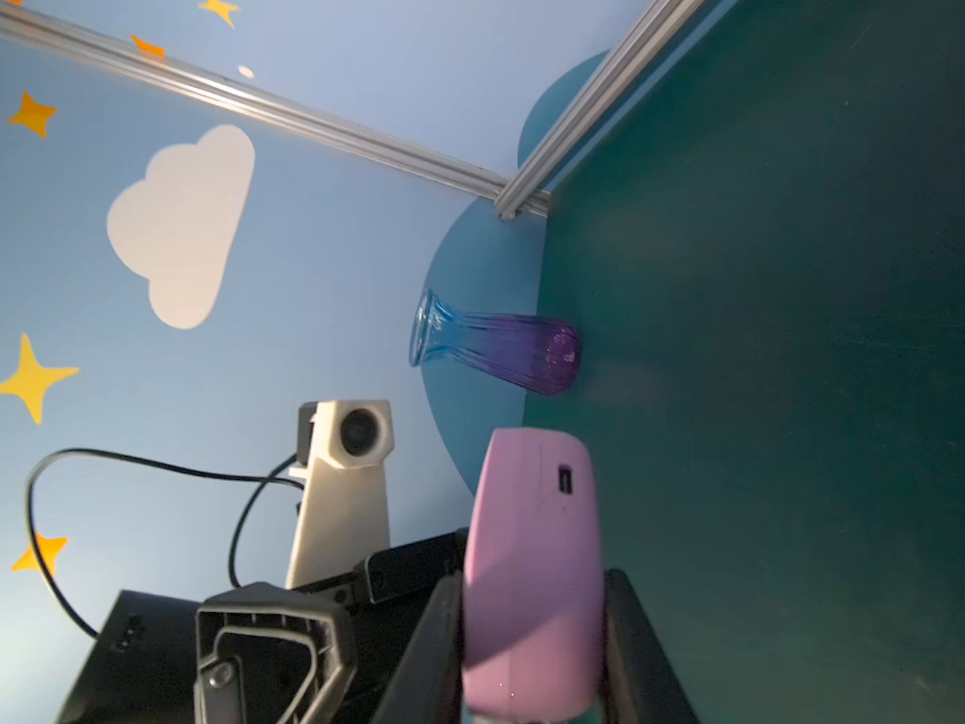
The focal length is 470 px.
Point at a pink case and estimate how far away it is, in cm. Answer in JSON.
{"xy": [532, 555], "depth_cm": 8.7}
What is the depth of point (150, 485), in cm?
65.9
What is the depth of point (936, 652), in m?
0.24
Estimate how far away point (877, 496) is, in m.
0.28
